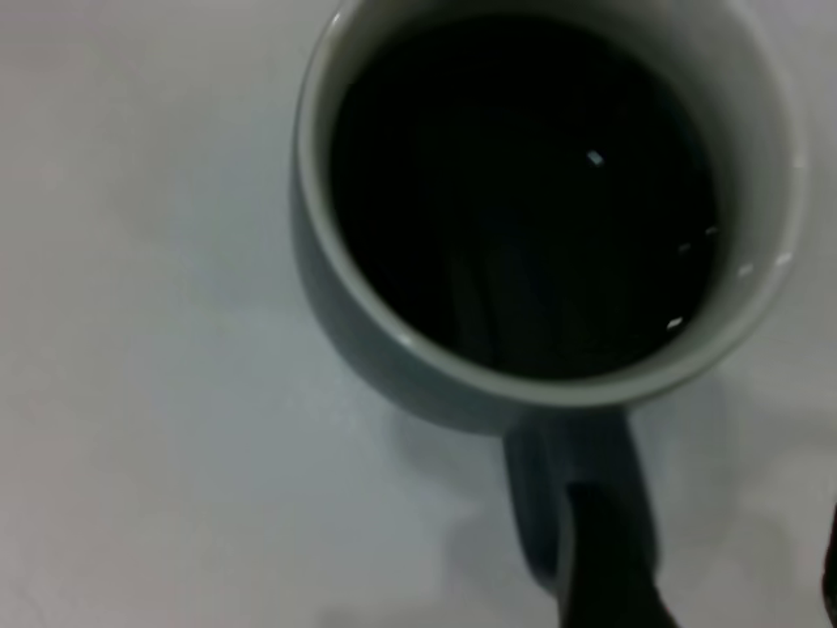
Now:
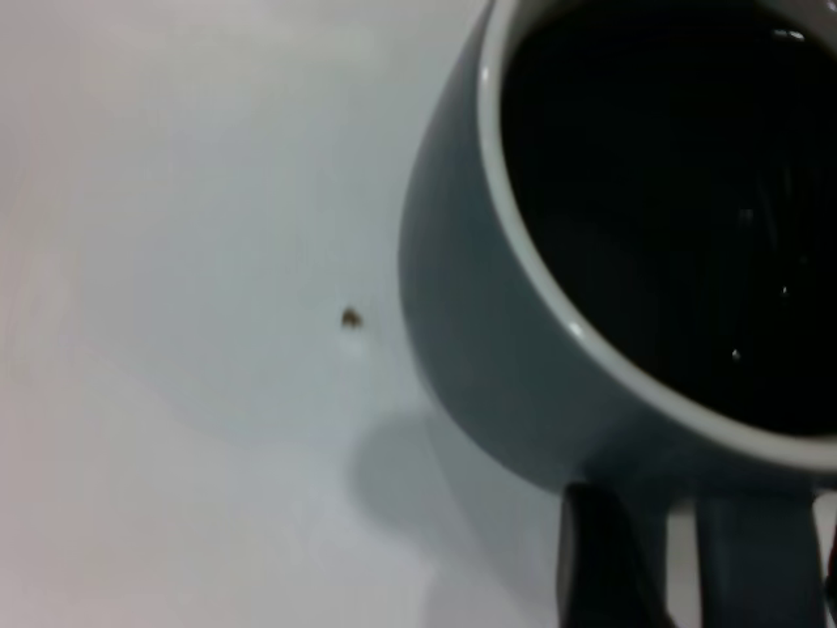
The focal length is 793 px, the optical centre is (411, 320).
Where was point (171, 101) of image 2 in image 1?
out of view
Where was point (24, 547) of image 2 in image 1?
out of view
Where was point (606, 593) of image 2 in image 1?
on the gripper
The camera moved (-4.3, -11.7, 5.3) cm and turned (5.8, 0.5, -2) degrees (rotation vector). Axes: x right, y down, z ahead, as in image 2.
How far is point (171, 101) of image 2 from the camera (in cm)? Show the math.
In image 1: out of view, so can't triangulate
Depth by eye ≈ 21.3 cm
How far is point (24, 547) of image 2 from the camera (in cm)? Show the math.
In image 1: out of view, so can't triangulate
Depth by eye ≈ 18.2 cm
